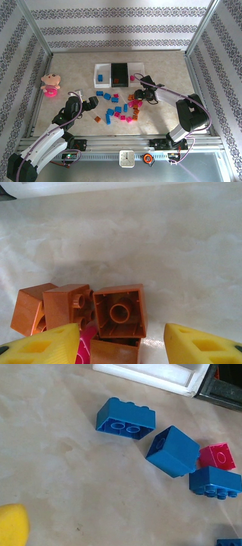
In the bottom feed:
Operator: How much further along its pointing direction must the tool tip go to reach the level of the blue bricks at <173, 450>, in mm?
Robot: 128
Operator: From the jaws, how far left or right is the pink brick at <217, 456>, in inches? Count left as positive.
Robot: -3.0
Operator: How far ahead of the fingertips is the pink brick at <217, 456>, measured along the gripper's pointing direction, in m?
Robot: 0.162
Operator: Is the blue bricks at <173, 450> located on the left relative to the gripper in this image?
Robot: Nope
